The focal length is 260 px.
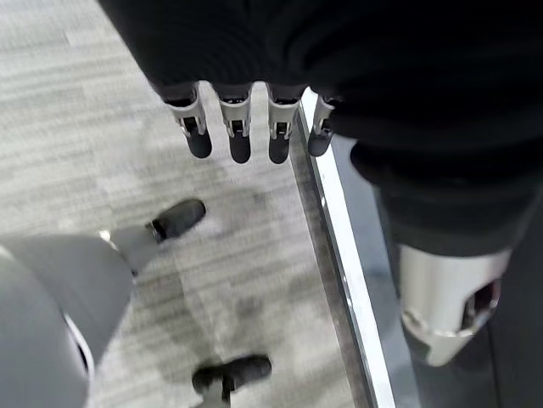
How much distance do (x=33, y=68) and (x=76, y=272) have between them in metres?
0.547

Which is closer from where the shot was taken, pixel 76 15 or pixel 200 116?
pixel 200 116

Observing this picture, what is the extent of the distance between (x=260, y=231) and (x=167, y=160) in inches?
10.01

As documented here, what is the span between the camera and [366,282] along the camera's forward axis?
20.45 inches

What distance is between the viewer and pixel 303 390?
2.163 ft

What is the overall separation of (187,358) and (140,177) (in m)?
0.407

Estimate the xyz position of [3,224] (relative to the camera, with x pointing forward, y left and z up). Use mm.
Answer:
(510, 529, -11)

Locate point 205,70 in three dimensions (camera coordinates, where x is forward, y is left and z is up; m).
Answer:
(0.079, 0.021, 0.044)

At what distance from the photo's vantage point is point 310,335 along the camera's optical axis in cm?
65.9

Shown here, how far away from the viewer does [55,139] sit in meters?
0.526

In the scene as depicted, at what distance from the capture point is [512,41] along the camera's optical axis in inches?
1.50

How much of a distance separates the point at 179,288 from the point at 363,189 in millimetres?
440

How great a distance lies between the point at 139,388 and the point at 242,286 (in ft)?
0.983

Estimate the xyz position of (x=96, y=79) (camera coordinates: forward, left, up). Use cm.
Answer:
(53.9, 36.7, 28.3)

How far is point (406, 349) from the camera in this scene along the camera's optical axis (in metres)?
0.543

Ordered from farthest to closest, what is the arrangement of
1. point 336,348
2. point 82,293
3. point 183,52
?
point 336,348 > point 82,293 > point 183,52

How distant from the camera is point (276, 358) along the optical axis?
64.0cm

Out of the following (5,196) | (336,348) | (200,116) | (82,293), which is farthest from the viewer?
(336,348)

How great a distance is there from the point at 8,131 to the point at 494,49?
738 millimetres

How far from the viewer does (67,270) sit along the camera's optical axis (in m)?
0.209

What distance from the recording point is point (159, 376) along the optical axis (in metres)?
0.580

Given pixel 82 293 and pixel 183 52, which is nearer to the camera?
pixel 183 52

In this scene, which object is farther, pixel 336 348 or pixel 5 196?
pixel 336 348
